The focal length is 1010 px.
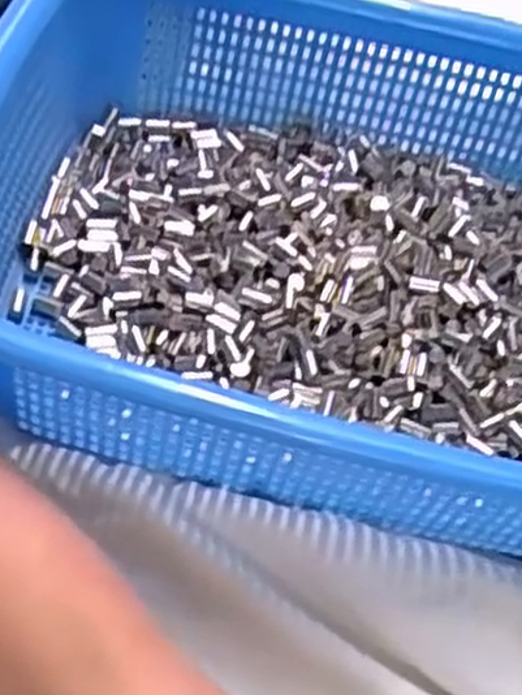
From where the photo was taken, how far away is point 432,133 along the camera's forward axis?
0.425 metres

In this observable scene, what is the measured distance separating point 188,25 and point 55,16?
5.6 centimetres

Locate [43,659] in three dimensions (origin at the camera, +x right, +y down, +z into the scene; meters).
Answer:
(-0.050, 0.072, 0.230)

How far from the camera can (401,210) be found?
39.6 centimetres

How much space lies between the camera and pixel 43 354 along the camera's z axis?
26.4 cm

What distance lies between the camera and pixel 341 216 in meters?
0.386

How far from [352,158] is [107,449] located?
6.47 inches

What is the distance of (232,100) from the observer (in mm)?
429

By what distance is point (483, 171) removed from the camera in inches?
16.95

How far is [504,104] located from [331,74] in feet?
0.229

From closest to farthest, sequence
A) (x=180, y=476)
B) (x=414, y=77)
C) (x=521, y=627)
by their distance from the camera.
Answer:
(x=521, y=627) → (x=180, y=476) → (x=414, y=77)

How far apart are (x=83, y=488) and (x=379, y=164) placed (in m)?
0.185

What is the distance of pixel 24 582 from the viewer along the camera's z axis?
24.3 cm

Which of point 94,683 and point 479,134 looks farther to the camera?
point 479,134

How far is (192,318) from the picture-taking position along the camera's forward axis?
1.165 feet

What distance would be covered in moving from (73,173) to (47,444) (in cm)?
12.7

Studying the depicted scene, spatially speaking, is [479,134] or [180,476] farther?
[479,134]

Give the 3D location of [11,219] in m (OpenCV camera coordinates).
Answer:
(-0.090, -0.046, 0.364)

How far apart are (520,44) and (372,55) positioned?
5.6cm

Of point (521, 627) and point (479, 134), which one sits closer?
point (521, 627)

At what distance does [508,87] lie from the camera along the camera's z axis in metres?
0.409

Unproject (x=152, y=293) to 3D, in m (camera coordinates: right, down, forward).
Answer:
(-0.039, -0.019, 0.363)

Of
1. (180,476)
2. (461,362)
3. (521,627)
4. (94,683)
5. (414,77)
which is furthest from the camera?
(414,77)
